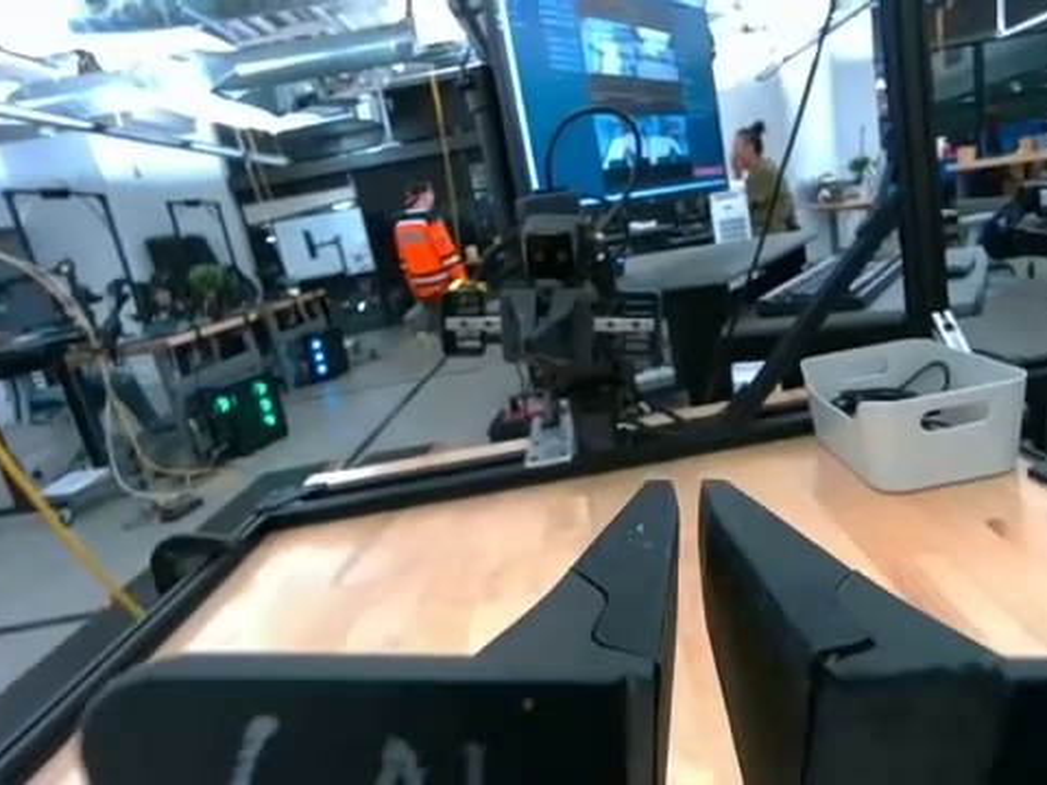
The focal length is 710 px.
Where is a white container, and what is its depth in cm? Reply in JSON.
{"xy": [936, 439], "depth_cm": 55.6}
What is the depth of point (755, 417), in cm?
78.7
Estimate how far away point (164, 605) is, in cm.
58.9
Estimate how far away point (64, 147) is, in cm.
450.7
